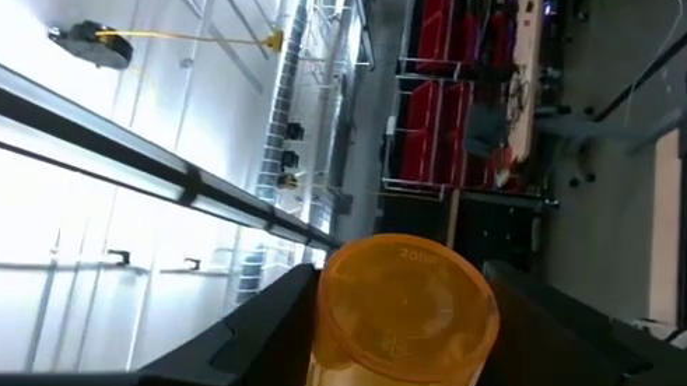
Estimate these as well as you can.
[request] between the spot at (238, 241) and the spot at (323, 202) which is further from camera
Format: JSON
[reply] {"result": "spot at (323, 202)"}
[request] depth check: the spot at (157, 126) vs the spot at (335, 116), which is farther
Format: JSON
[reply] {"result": "spot at (335, 116)"}
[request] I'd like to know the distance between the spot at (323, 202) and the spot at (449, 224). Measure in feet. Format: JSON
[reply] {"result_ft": 4.7}
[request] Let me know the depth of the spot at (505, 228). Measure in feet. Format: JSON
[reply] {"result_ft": 15.0}
